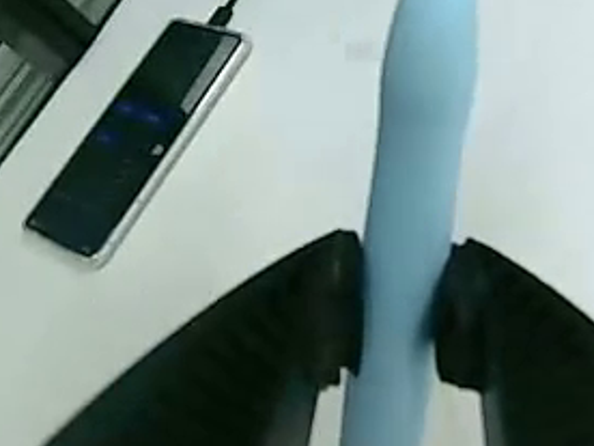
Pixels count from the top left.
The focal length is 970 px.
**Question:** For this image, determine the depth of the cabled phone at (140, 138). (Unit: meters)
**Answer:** 0.631 m

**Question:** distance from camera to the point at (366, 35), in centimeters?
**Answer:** 57.8 cm

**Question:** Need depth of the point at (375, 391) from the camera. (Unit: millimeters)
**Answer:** 126 mm

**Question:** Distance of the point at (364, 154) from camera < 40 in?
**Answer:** yes

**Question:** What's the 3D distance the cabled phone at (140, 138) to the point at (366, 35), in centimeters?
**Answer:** 15.9 cm

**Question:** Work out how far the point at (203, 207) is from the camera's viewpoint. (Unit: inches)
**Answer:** 22.7 in

